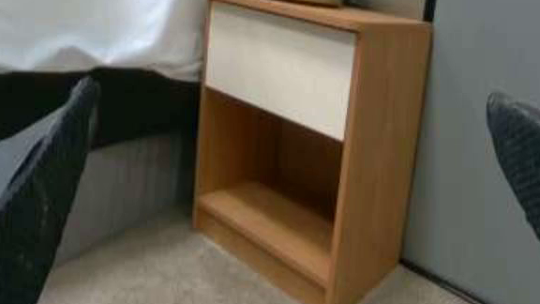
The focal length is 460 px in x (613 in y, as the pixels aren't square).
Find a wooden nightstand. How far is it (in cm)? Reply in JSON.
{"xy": [311, 95], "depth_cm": 80.1}
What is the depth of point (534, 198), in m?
0.103
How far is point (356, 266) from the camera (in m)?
0.866
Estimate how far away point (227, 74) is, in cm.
94.2
